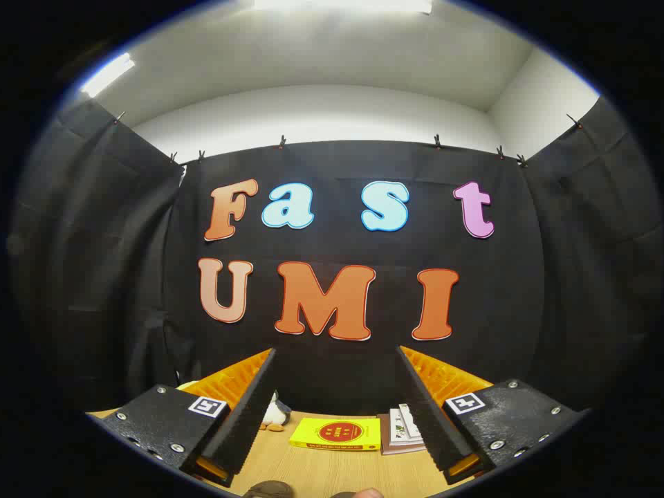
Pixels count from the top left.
**Question:** How far away does the small white plush toy at 274,413 sit from the point where this was shot, in inches? Format: JSON
**Answer:** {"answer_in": 21}

**Question:** What is the range offset of the point at 472,190 behind the point at 492,361, in inches? Format: JSON
**Answer:** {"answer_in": 7}

**Question:** As seen in the photo, which lies farther from the camera: the point at 250,255 or the point at 434,241? Format: JSON
**Answer:** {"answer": "point at 250,255"}

**Question:** How far into the scene is the point at 314,176, counting from the camera, in inches? Format: JSON
**Answer:** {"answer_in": 38}

**Question:** How far is the small white plush toy at 274,413 from the point at 472,190, in inches? Format: JSON
**Answer:** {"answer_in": 49}

